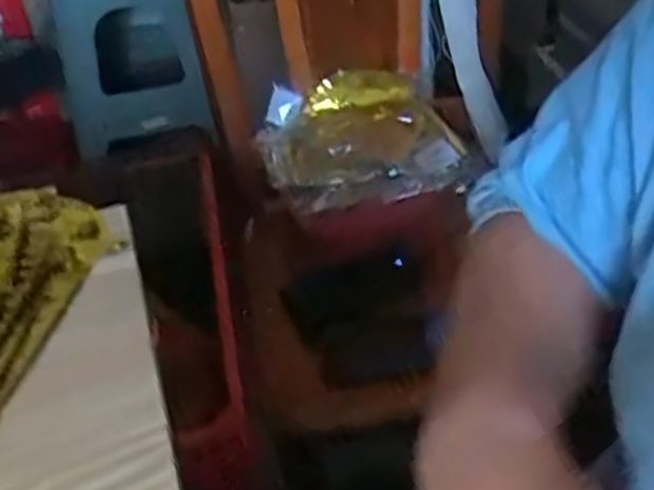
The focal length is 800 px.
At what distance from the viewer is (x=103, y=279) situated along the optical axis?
0.481m

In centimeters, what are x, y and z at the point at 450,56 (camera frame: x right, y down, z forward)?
(18.0, -27.6, 116.9)

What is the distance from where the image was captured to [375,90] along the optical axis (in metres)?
1.134

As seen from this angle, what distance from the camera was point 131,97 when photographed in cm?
224.0

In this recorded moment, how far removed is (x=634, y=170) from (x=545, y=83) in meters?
2.343

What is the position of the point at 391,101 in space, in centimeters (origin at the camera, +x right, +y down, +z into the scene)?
(9.1, -20.3, 113.6)

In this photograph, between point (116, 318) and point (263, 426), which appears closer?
point (116, 318)

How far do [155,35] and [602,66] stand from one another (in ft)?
6.858

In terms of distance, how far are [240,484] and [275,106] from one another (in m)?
0.528

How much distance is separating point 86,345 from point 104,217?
0.118 metres

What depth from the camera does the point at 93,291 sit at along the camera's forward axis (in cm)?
47.3

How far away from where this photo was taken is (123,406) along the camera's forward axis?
0.401 metres

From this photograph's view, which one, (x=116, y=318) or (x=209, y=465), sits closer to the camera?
(x=116, y=318)

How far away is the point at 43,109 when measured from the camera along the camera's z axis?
6.944ft

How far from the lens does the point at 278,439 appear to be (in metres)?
0.848

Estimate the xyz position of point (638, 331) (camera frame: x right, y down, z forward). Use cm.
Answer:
(11.4, 3.2, 28.9)

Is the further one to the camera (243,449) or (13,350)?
(243,449)

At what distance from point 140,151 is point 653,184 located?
5.665 ft

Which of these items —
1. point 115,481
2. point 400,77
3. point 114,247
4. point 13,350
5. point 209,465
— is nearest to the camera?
point 115,481

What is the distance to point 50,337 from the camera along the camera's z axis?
0.447 meters

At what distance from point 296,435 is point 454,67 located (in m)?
0.604

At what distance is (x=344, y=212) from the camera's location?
36.86 inches

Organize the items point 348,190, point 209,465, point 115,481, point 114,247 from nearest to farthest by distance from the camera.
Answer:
point 115,481, point 114,247, point 209,465, point 348,190
